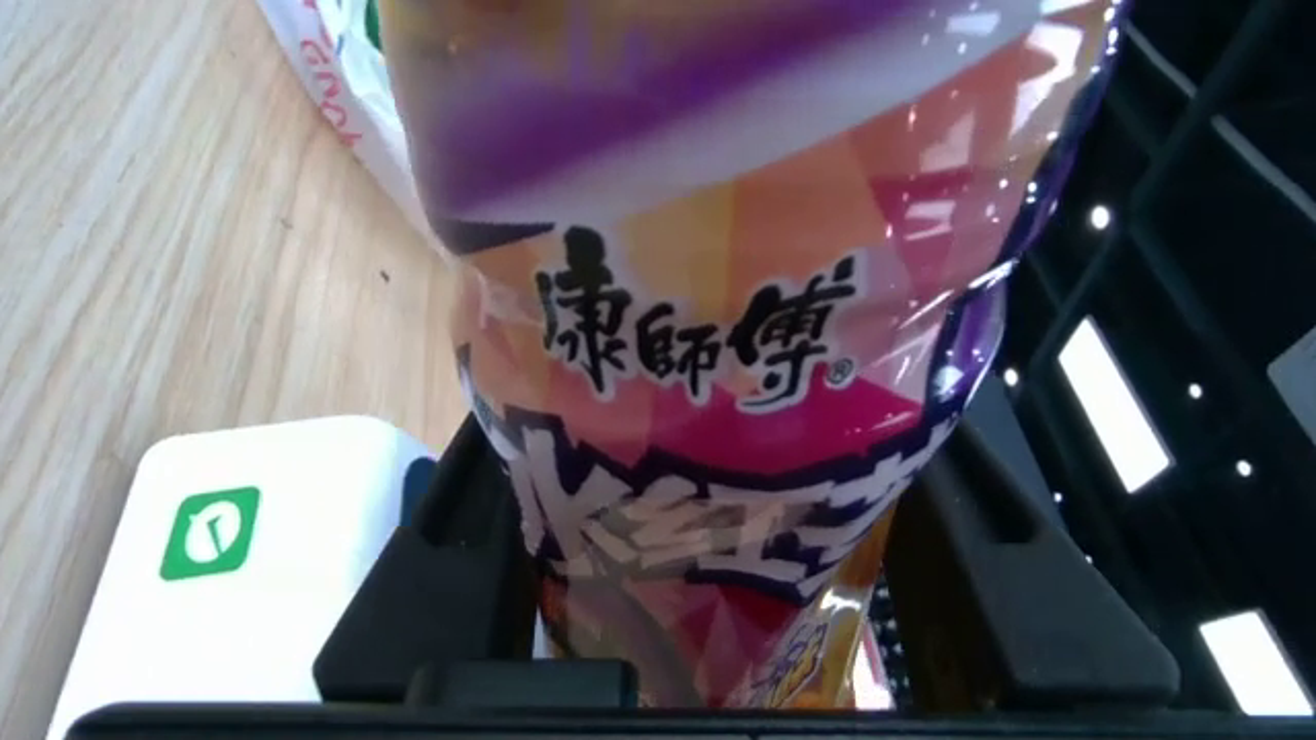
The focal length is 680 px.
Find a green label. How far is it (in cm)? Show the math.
Location: (208, 545)
Edge pixels: (168, 539), (254, 528)
Size in the image = sqrt((254 - 168)**2 + (539 - 528)**2) = 87 px
Real size ~ 1.5 cm
Depth = focal length * real size / size in the image = 680 * 1.5 / 87 = 11.7 cm
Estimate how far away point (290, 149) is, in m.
0.24
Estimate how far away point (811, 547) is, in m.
0.08
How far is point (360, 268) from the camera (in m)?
0.27
